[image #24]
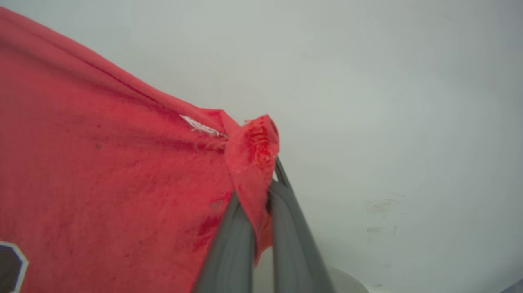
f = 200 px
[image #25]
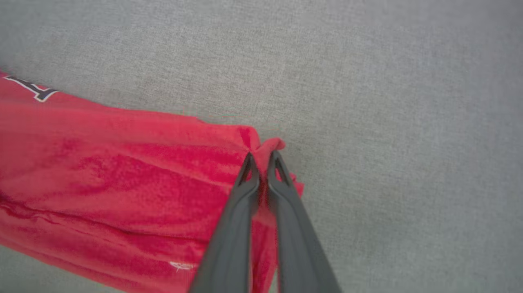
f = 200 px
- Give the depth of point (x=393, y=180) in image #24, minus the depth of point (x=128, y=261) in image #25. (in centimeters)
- 31 cm
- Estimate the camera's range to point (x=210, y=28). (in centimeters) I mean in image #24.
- About 40 cm
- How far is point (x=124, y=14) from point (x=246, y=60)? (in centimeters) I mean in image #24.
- About 28 cm
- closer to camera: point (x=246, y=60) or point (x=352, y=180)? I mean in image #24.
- Point (x=246, y=60)
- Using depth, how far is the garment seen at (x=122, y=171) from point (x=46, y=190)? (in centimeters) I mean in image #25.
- About 7 cm
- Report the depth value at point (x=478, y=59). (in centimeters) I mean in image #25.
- About 20 cm
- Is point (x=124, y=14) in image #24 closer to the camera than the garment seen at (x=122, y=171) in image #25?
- No
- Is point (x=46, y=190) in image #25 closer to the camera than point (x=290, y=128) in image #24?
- Yes
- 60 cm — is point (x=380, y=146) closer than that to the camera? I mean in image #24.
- Yes
